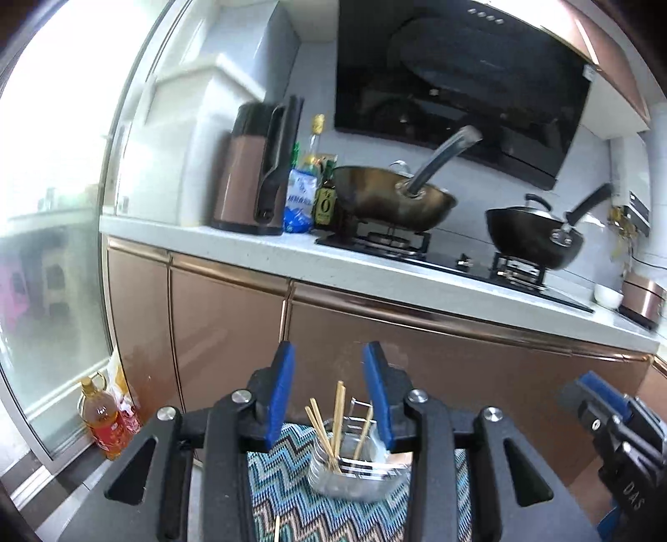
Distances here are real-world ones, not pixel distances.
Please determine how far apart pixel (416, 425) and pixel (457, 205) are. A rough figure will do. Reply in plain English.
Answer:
The Euclidean distance from pixel (416, 425) to pixel (457, 205) measures 938 mm.
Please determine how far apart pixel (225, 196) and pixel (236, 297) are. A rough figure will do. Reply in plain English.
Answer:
The Euclidean distance from pixel (225, 196) to pixel (236, 297) measures 187 mm.
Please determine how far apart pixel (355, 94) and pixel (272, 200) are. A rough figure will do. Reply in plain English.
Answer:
The Euclidean distance from pixel (355, 94) to pixel (272, 200) measures 562 mm.
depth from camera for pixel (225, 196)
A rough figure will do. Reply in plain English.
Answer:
Pixel (225, 196) appears at a camera distance of 428 mm.
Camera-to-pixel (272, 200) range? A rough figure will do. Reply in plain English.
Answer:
Pixel (272, 200) sits 430 mm from the camera.
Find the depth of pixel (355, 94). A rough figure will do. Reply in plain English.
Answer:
The estimated depth of pixel (355, 94) from the camera is 677 mm.
